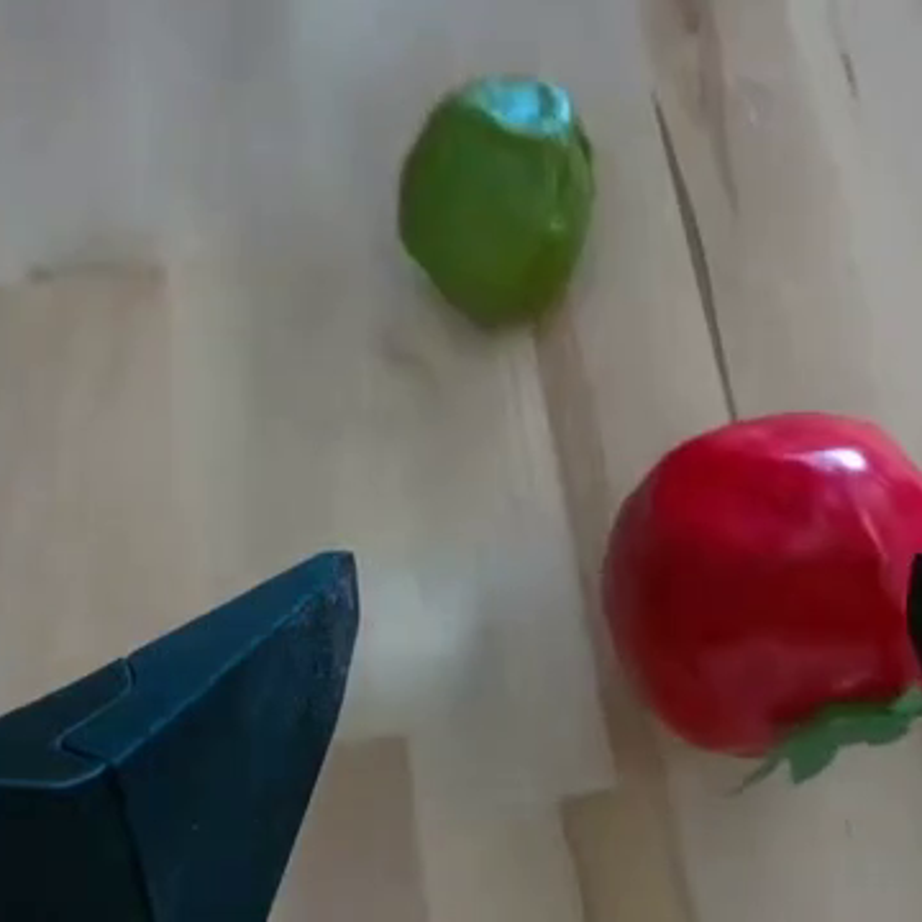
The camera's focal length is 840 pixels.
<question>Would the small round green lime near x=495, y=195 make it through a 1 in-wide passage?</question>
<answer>No.</answer>
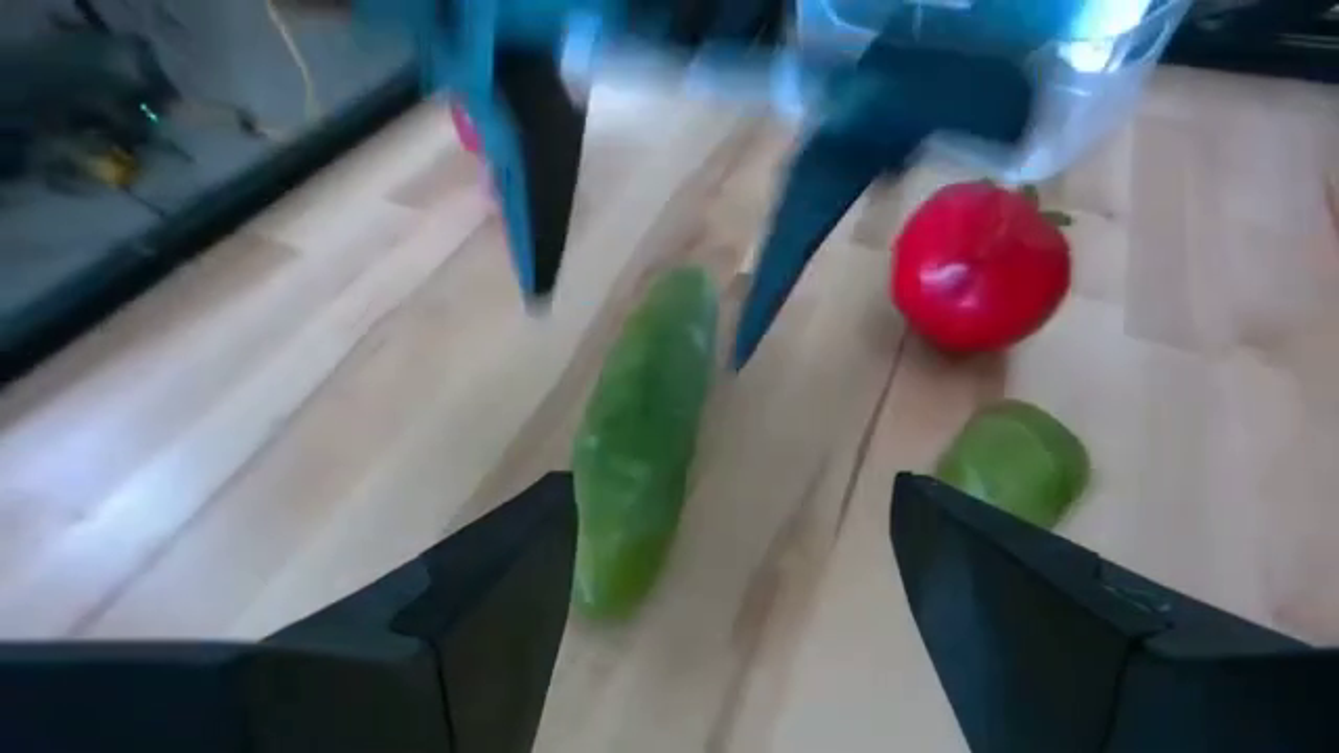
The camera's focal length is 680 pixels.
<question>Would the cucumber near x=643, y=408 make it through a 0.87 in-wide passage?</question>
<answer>No.</answer>
